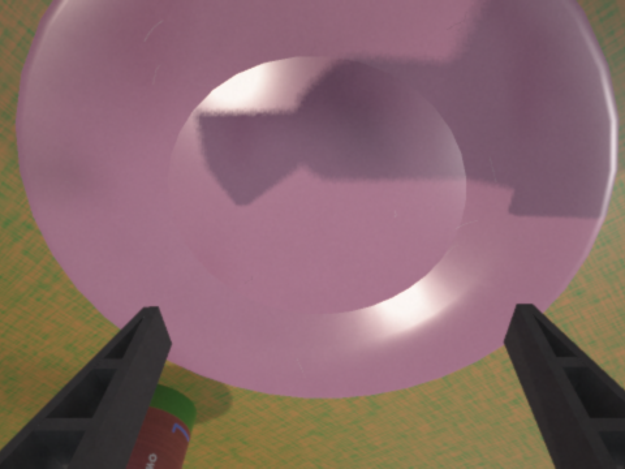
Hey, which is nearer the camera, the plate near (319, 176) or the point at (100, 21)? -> the point at (100, 21)
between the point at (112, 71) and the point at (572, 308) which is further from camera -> the point at (572, 308)
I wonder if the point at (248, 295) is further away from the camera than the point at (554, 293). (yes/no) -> yes
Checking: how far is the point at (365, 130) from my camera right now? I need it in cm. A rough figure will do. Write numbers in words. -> fifteen centimetres
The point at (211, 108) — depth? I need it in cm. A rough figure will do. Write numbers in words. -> fifteen centimetres
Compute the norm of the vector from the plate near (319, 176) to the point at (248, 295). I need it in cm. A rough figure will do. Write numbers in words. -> seven centimetres
